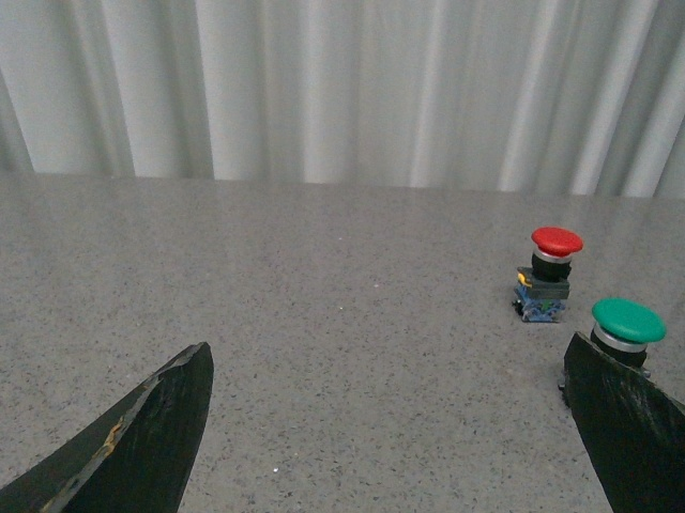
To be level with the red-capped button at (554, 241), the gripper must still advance 22.1 cm.
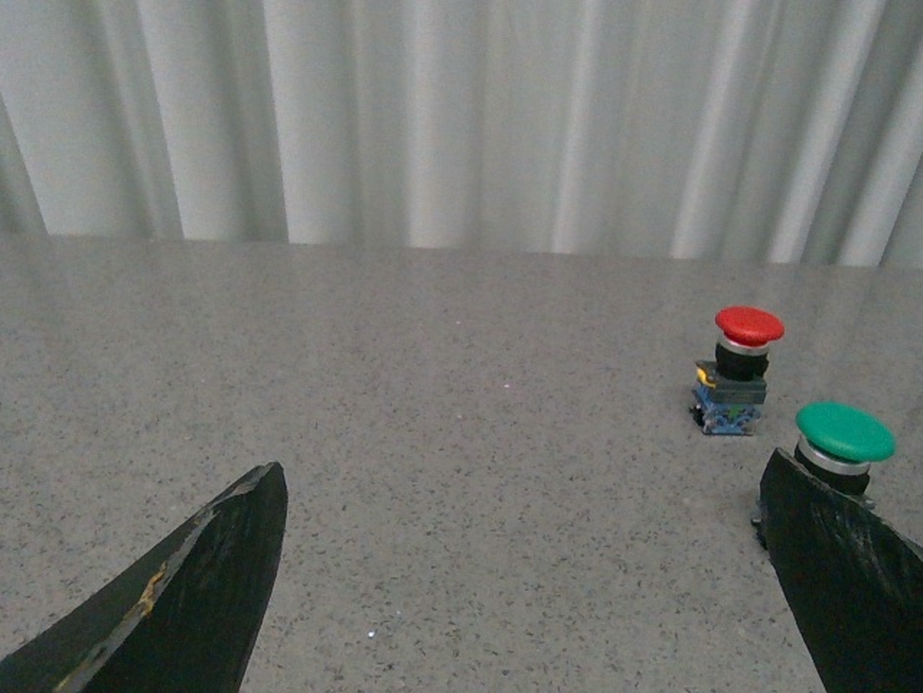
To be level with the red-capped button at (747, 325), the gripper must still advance 22.2 cm.
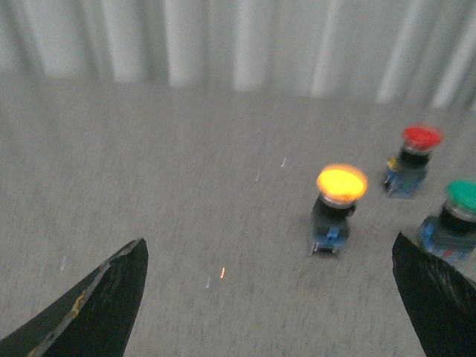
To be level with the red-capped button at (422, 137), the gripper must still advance 21.6 cm.
